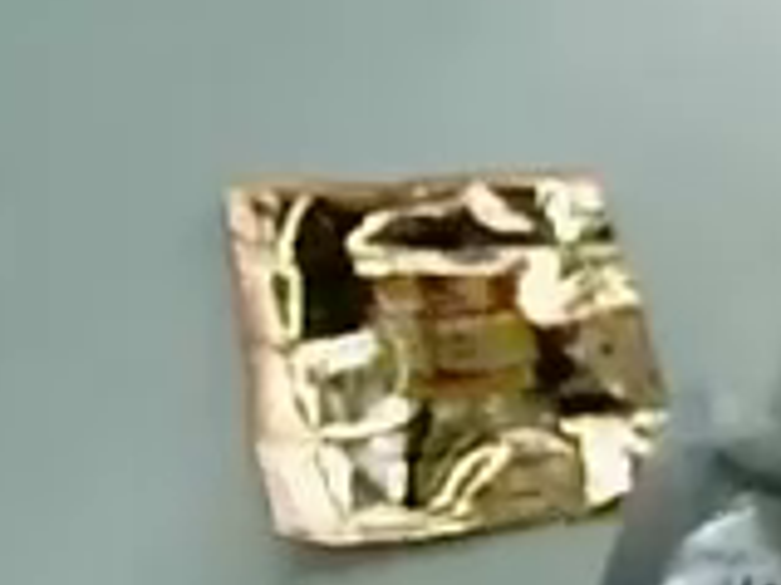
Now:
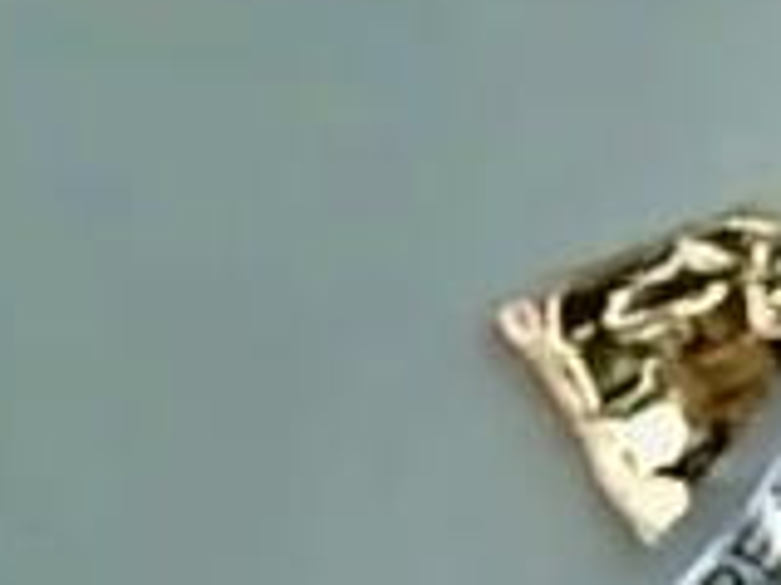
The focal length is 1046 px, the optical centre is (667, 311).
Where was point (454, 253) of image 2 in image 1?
[47, 112]
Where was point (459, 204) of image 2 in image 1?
[62, 55]
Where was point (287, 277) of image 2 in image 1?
out of view
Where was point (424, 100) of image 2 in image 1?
out of view
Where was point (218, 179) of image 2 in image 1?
out of view
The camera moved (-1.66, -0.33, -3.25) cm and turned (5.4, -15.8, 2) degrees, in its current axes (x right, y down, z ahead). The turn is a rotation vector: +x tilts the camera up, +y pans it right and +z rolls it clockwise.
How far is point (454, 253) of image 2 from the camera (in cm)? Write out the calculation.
Same point in image 1: (47, 112)
Lens distortion: too large to triangulate
Estimated depth ≈ 20.9 cm
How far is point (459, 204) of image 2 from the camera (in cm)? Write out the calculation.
Same point in image 1: (62, 55)
Lens distortion: too large to triangulate
Estimated depth ≈ 21.8 cm
